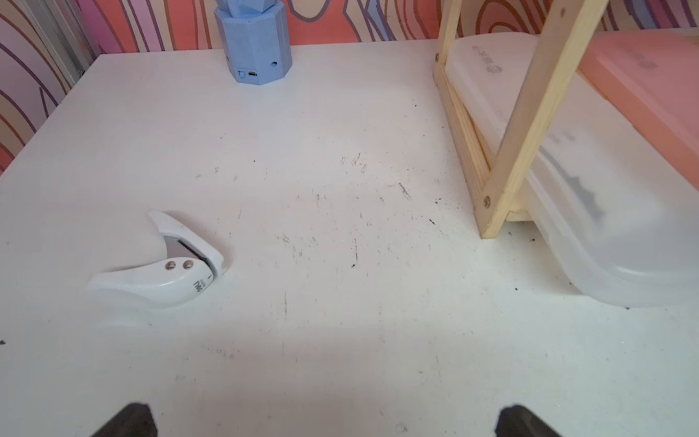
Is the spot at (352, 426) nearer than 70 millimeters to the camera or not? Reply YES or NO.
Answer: NO
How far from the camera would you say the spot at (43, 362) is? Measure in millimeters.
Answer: 168 millimeters
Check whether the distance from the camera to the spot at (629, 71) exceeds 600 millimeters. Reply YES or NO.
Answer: NO
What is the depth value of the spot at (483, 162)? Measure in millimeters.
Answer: 231 millimeters
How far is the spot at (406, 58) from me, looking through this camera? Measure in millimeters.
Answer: 357 millimeters
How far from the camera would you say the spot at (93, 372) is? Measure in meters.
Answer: 0.165 meters
